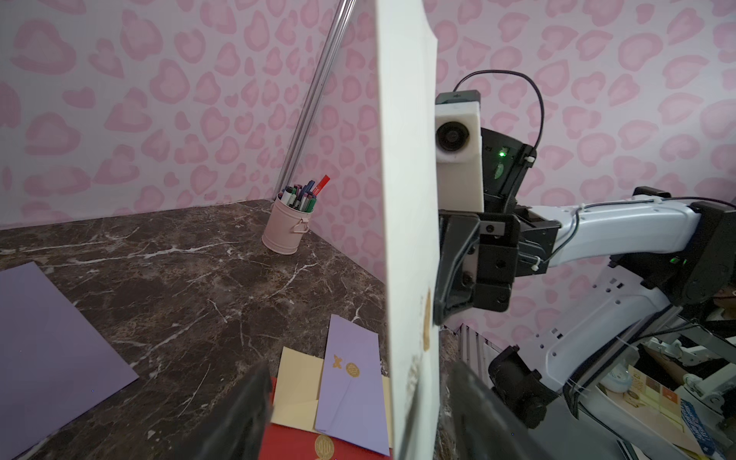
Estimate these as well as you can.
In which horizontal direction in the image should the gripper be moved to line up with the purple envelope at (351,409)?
left
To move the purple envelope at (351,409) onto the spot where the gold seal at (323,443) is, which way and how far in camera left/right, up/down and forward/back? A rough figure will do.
left by 1 inch, down by 0 inches, back by 2 inches
